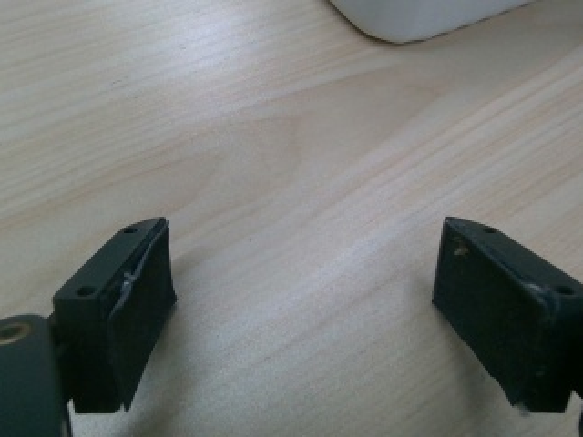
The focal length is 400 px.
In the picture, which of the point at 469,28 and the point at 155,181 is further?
the point at 469,28

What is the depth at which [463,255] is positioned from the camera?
0.085 metres

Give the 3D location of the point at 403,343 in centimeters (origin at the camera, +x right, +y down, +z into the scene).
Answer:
(2.9, 3.2, 10.4)

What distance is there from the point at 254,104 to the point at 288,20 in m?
0.049

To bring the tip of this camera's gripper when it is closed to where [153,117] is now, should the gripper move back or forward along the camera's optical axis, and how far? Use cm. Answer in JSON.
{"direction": "forward", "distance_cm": 2.2}

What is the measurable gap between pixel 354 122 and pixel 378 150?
0.54 inches

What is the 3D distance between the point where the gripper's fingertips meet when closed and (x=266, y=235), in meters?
0.010

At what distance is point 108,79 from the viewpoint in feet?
0.470

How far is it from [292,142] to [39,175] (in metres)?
0.083

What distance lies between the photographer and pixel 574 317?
6.5cm

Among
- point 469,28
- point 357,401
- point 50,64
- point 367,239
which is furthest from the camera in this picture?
point 469,28

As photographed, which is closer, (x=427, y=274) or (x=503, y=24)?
(x=427, y=274)

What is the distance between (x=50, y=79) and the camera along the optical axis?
142mm

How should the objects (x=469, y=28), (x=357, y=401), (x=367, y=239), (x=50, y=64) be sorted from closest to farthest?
(x=357, y=401)
(x=367, y=239)
(x=50, y=64)
(x=469, y=28)

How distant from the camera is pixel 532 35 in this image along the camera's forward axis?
16.8 cm

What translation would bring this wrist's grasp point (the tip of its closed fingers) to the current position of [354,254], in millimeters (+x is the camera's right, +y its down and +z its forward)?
(16, 3, 1)

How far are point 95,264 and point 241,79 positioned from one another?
0.098 m

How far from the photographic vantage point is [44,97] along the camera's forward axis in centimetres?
13.7

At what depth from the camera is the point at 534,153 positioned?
13.7 centimetres

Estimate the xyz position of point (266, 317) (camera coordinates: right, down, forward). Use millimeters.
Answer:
(-7, 26, 105)

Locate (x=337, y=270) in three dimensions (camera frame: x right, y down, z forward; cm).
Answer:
(1.3, 1.5, 11.2)

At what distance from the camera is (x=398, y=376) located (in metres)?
0.101

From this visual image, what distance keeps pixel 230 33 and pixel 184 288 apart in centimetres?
10.7

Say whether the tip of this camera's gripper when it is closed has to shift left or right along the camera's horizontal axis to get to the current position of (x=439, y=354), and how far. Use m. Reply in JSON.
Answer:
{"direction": "right", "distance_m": 0.036}

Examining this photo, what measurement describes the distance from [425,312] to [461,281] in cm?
2.6

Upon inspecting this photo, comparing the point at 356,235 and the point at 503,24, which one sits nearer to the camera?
the point at 356,235

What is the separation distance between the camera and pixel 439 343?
0.105 metres
